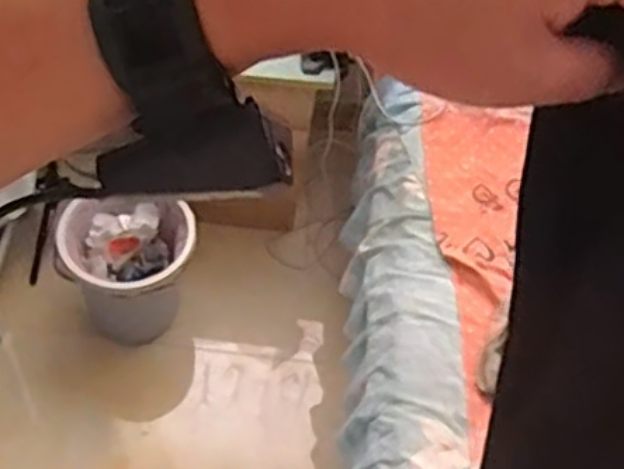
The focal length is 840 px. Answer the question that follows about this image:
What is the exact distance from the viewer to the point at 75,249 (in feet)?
5.519

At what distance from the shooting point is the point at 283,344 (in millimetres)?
2528

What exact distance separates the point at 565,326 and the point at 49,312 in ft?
5.358

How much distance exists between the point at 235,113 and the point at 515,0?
0.100 metres

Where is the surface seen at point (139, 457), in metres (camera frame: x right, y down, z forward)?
(-0.331, 0.427, 1.626)

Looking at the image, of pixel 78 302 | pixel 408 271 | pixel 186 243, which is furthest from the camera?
pixel 78 302

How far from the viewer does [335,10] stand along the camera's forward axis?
0.907ft

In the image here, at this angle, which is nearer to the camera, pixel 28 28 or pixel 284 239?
pixel 28 28

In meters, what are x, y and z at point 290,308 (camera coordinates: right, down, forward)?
(-0.066, 0.214, 2.489)

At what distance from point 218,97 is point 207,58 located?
0.015 metres

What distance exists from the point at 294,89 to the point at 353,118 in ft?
1.215

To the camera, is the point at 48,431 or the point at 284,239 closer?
the point at 48,431

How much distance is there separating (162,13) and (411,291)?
112.3 centimetres

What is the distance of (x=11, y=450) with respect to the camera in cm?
160.2

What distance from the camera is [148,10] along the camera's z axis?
0.910 ft

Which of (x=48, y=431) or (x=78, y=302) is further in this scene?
(x=78, y=302)

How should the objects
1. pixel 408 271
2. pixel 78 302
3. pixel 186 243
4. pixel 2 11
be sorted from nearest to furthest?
1. pixel 2 11
2. pixel 408 271
3. pixel 186 243
4. pixel 78 302

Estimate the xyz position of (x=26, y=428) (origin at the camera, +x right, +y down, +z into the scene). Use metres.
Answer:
(-0.562, 0.383, 1.642)

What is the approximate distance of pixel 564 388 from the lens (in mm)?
359

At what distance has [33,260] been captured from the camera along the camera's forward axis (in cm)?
179.8

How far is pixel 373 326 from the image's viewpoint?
4.492 ft

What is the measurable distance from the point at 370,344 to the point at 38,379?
2.898 feet

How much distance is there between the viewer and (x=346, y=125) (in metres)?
1.973
